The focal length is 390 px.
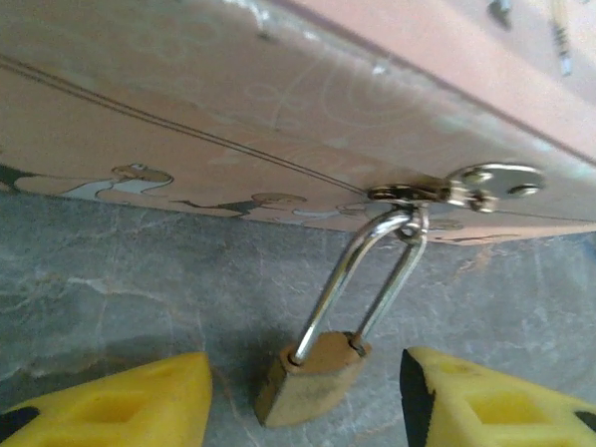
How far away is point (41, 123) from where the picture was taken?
0.172 ft

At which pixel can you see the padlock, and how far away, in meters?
[313,376], 0.103 meters

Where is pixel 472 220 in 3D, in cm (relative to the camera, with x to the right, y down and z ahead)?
(5.2, -0.1, 11.6)

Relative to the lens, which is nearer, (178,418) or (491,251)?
(178,418)

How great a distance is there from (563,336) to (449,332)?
0.12 meters

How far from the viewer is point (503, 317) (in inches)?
8.10

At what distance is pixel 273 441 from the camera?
0.391 ft

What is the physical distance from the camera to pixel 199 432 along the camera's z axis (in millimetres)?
88

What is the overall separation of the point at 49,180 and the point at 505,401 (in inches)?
3.84

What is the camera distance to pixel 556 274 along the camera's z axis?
25.0cm

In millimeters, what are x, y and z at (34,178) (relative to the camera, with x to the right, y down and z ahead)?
(-53, -9, 78)

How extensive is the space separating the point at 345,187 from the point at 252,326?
0.06 metres

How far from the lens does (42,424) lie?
6.1 cm

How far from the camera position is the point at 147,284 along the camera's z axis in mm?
105

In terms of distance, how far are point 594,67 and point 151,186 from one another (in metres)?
0.10

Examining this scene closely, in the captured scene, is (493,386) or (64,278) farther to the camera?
(64,278)

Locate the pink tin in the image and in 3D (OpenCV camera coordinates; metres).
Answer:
(285, 95), at (-0.001, -0.014, 0.044)

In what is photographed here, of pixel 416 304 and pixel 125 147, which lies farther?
pixel 416 304

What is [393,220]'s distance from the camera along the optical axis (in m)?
0.08
